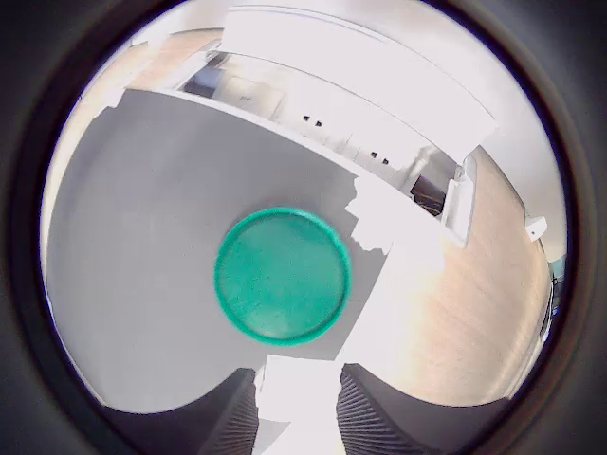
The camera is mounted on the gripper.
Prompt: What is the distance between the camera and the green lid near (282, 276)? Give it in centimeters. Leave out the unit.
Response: 16.6

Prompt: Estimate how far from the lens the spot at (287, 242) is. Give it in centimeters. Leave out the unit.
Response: 17.0

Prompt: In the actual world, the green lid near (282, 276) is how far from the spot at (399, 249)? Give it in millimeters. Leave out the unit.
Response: 85

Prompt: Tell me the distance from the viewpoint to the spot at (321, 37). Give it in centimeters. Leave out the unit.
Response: 17.3

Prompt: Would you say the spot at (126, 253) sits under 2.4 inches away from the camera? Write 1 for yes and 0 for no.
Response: 0

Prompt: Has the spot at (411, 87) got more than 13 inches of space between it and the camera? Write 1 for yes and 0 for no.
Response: 0

